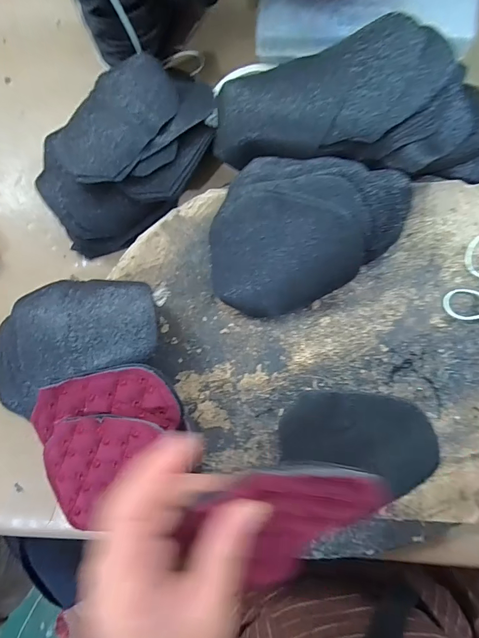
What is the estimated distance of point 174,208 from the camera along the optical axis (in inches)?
11.81

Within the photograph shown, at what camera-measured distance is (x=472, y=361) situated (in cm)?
25.8

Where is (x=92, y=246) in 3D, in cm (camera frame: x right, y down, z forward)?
(-12.6, -6.2, 30.9)

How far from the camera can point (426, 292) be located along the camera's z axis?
10.57 inches

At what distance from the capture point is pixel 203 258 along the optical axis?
0.293 meters

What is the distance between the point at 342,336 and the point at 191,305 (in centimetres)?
12.0

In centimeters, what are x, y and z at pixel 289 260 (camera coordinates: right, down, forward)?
(3.5, -4.1, 25.2)

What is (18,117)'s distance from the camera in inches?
13.47

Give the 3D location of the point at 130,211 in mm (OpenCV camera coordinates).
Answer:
(-88, -87, 291)

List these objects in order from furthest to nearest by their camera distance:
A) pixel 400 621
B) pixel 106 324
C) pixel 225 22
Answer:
pixel 225 22, pixel 400 621, pixel 106 324

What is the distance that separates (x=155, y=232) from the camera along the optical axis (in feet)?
0.979

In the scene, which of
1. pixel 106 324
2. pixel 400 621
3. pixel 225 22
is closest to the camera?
pixel 106 324

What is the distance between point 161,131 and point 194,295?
12.7cm

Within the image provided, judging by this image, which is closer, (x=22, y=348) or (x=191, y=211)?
(x=22, y=348)

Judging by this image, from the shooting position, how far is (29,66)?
1.144 ft

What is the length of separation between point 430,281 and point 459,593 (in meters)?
0.296

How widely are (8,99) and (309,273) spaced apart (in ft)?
1.102

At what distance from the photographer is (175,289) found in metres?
0.292

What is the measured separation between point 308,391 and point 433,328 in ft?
0.336

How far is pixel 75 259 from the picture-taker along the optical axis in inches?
12.58

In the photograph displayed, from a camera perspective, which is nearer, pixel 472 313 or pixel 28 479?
pixel 472 313

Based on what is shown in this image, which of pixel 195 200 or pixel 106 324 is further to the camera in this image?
pixel 195 200

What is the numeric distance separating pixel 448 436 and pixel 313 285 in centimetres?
14.2
